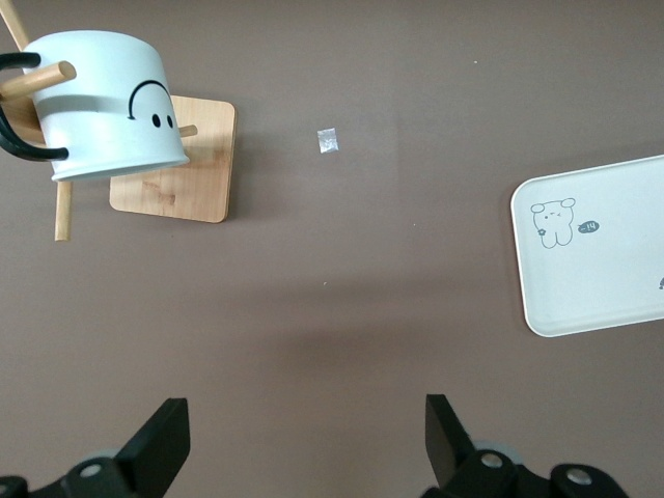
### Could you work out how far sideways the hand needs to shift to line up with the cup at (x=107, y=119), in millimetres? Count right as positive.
-131

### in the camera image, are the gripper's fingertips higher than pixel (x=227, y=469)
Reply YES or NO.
YES

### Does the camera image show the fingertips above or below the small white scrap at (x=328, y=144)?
below

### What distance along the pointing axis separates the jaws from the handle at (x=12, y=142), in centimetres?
6.7

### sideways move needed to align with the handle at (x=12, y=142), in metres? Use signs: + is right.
-0.168

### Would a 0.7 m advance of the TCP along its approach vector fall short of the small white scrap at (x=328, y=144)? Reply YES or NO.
NO

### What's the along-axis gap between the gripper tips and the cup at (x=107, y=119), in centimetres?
9.4

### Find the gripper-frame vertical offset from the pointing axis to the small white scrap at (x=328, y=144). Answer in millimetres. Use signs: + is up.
174

